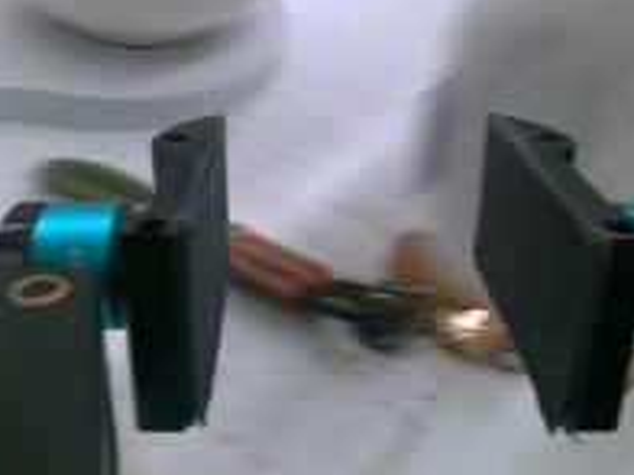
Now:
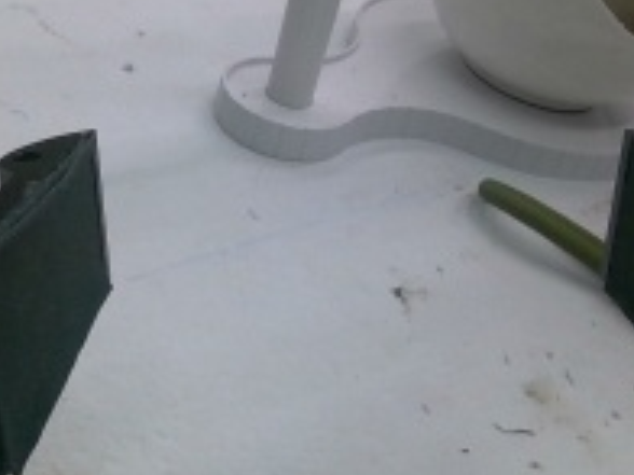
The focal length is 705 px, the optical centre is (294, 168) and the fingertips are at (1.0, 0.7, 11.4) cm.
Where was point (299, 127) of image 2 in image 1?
out of view
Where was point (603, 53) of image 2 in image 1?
out of view
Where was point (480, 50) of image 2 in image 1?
out of view
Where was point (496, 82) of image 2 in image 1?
[85, 30]
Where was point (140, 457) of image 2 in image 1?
out of view
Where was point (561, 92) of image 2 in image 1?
[154, 26]
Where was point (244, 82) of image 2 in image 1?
out of view
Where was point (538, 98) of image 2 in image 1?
[136, 38]
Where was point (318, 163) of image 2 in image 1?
out of view
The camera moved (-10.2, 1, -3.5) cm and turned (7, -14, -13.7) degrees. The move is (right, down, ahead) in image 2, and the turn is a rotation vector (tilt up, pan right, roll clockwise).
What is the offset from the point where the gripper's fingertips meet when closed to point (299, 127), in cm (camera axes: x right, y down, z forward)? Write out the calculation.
Same point in image 1: out of view, so can't triangulate
Depth by eye ≈ 27.6 cm
Right of the camera = (x - centre x) · depth / focal length = (299 - 294) · 27.6 / 705 = 0.2 cm
Down from the camera = (y - centre y) · depth / focal length = (127 - 168) · 27.6 / 705 = -1.6 cm
From the fingertips = (right, down, depth) - fingertips = (0.2, -1.6, 27.6) - (1.0, 0.7, 11.4) = (-0.8, -2.3, 16.2) cm
Would closing now pinch that exact spot? no
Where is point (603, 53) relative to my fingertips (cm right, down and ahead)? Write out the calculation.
Same point in image 1: out of view, so can't triangulate
Depth by eye ≈ 29.5 cm
Right of the camera = (x - centre x) · depth / focal length = (603 - 294) · 29.5 / 705 = 12.9 cm
Down from the camera = (y - centre y) · depth / focal length = (53 - 168) · 29.5 / 705 = -4.8 cm
From the fingertips = (right, down, depth) - fingertips = (12.9, -4.8, 29.5) - (1.0, 0.7, 11.4) = (11.9, -5.5, 18.1) cm
Would closing now pinch that exact spot? no
